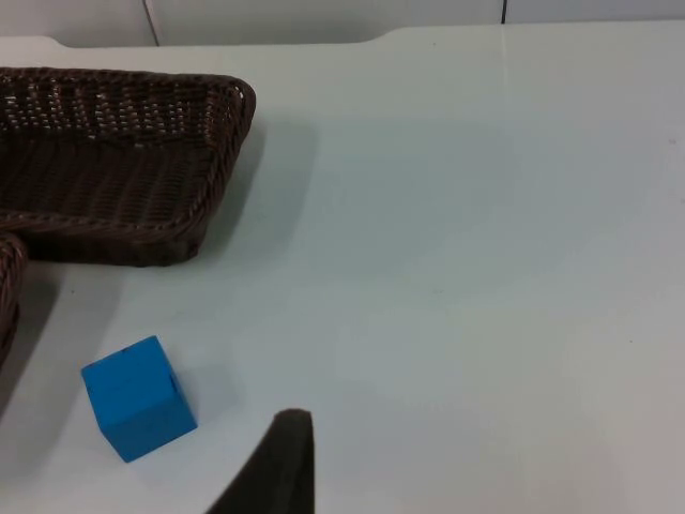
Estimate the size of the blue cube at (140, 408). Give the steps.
Physical size ≈ 6.6 cm
Edge pixels: (114, 352), (158, 446)
Size in pixels = √((158 − 114)² + (446 − 352)²) = 104 px
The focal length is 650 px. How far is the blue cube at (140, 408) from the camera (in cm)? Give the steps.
Distance = focal length × physical size ÷ size in pixels = 650 × 6.6 ÷ 104 = 41.2 cm
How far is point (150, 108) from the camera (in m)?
0.585
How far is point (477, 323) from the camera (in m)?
0.464
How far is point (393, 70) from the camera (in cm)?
67.1
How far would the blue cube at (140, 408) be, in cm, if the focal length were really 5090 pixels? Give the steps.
Distance = focal length × physical size ÷ size in pixels = 5090 × 6.6 ÷ 104 = 323.0 cm
